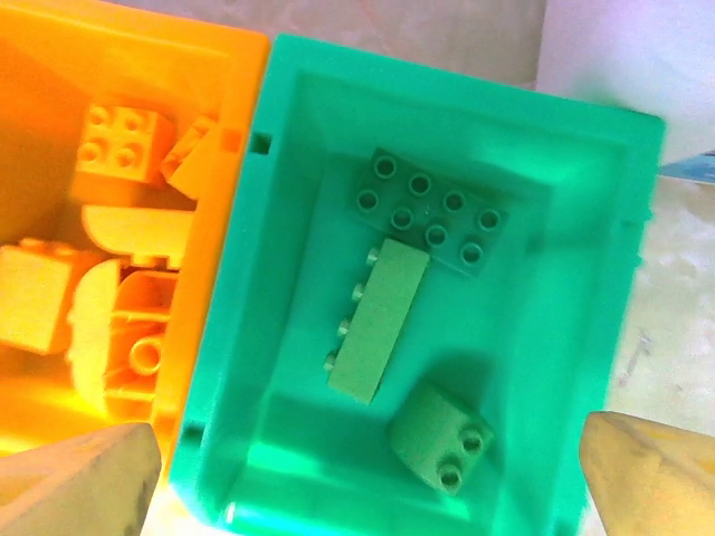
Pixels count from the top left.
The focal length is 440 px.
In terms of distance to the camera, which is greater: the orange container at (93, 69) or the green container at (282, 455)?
The green container.
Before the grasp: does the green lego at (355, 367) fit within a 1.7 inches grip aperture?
Yes.
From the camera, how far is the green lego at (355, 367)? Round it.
Approximately 7 inches.
